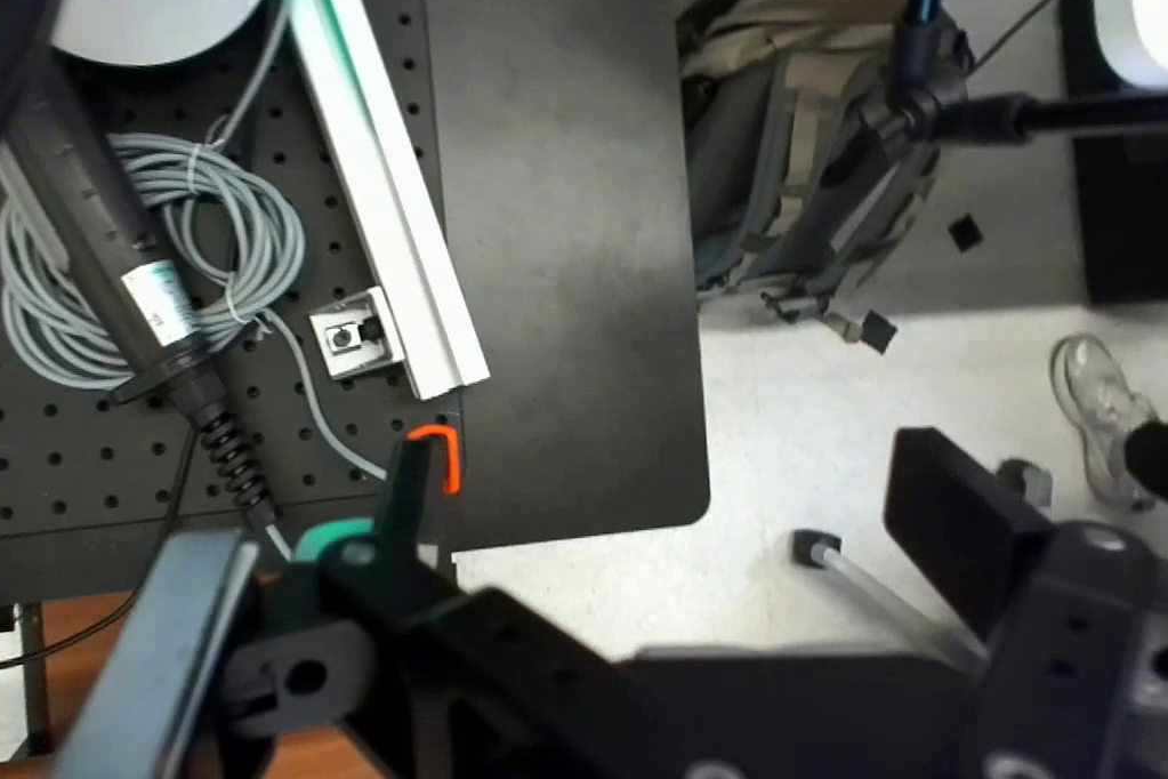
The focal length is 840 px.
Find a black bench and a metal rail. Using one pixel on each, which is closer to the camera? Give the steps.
Black bench: pixel (577, 243), depth ≈ 50.6 cm
Metal rail: pixel (395, 208), depth ≈ 43.9 cm
Compare the depths: 43.9 < 50.6
Closer: metal rail
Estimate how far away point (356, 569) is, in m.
0.11
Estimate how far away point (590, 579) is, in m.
1.28
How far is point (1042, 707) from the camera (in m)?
0.08
